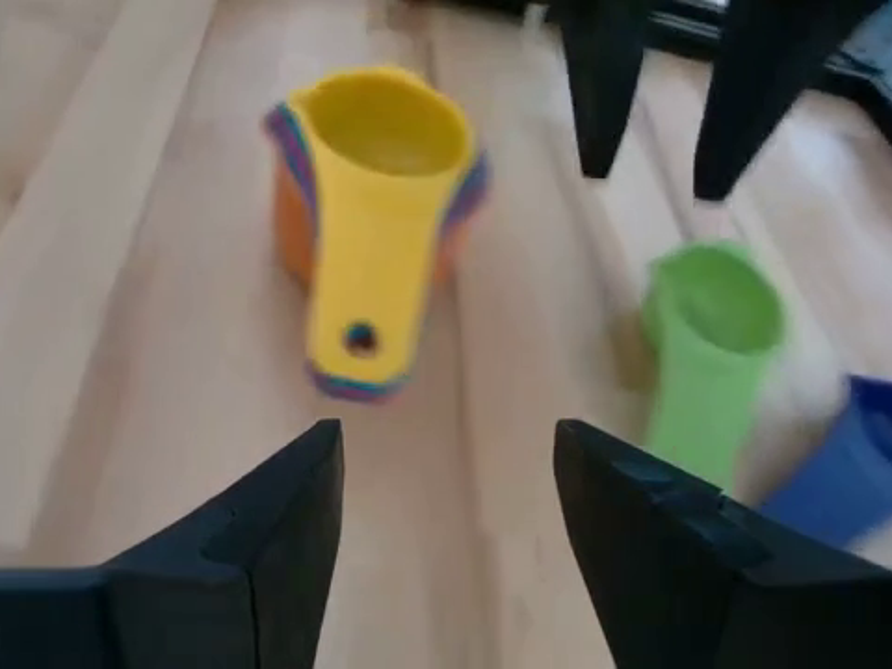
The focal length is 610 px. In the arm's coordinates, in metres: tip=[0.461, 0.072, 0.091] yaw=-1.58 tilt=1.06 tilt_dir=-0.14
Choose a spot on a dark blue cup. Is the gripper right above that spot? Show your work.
Dark blue cup: at (891, 458)
Spot straight below the gripper: (360, 601)
Error right in the picture ≈ 0.231 m
Error up in the picture ≈ 0.071 m
Picture right, in the arm's axes = (cos(yaw), sin(yaw)) = (cos(-1.58), sin(-1.58)) = (-0.009, -1.000)
Picture up, in the arm's axes = (-sin(yaw), cos(yaw)) = (1.000, -0.009)
Move = error right · picture right + error up · picture up = 0.231 · (-0.009, -1.000) + 0.071 · (1.000, -0.009) = (0.069, -0.232) m
Goal = tip + move = (0.461, 0.072) + (0.069, -0.232) = (0.530, -0.160) m
Distance to move = √(0.069² + (-0.232)²) = 0.242 m
Lined up (within 0.02 m)? 0.242 ≥ 0.02, so no
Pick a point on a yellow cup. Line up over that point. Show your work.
Yellow cup: at (407, 210)
Spot straight below the gripper: (360, 601)
Error right in the picture ≈ -0.002 m
Error up in the picture ≈ 0.103 m
Picture right, in the arm's axes = (cos(yaw), sin(yaw)) = (cos(-1.58), sin(-1.58)) = (-0.009, -1.000)
Picture up, in the arm's axes = (-sin(yaw), cos(yaw)) = (1.000, -0.009)
Move = error right · picture right + error up · picture up = -0.002 · (-0.009, -1.000) + 0.103 · (1.000, -0.009) = (0.103, 0.001) m
Goal = tip + move = (0.461, 0.072) + (0.103, 0.001) = (0.564, 0.073) m
Distance to move = √(0.103² + 0.001²) = 0.103 m
Lined up to begin with (within 0.02 m)? 0.103 ≥ 0.02, so no
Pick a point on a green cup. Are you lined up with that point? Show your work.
Green cup: at (712, 314)
Spot straight below the gripper: (360, 601)
Error right in the picture ≈ 0.152 m
Error up in the picture ≈ 0.126 m
Picture right, in the arm's axes = (cos(yaw), sin(yaw)) = (cos(-1.58), sin(-1.58)) = (-0.009, -1.000)
Picture up, in the arm's axes = (-sin(yaw), cos(yaw)) = (1.000, -0.009)
Move = error right · picture right + error up · picture up = 0.152 · (-0.009, -1.000) + 0.126 · (1.000, -0.009) = (0.125, -0.153) m
Goal = tip + move = (0.461, 0.072) + (0.125, -0.153) = (0.586, -0.081) m
Distance to move = √(0.125² + (-0.153)²) = 0.198 m
Lined up (within 0.02 m)? 0.198 ≥ 0.02, so no
